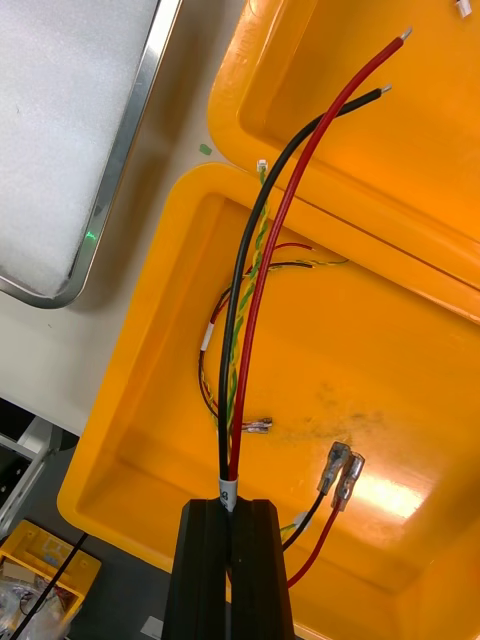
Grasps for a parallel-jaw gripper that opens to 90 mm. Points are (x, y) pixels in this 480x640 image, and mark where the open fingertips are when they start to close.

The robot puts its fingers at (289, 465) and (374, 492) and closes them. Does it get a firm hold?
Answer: Yes

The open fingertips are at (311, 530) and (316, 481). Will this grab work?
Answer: No

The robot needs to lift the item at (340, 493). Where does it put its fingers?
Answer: [[302, 484], [354, 500]]

